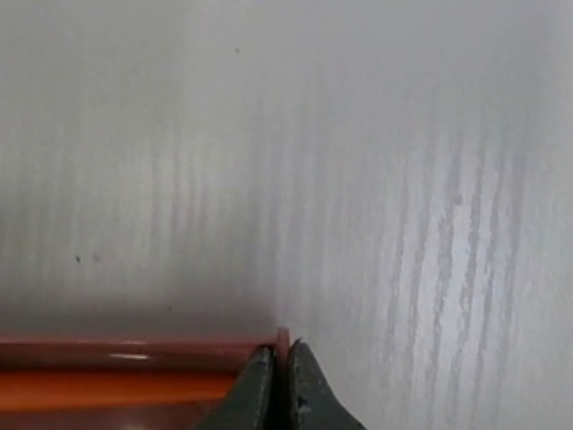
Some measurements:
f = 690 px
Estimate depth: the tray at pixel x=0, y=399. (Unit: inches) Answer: 5.9 inches.
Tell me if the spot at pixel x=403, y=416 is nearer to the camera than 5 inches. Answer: No.
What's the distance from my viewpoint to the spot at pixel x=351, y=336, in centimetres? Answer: 16.6 centimetres.
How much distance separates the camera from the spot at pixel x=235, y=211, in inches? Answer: 6.4 inches.
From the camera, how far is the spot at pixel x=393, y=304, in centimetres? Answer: 16.5 centimetres.
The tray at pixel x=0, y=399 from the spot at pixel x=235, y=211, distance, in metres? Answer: 0.067 metres.
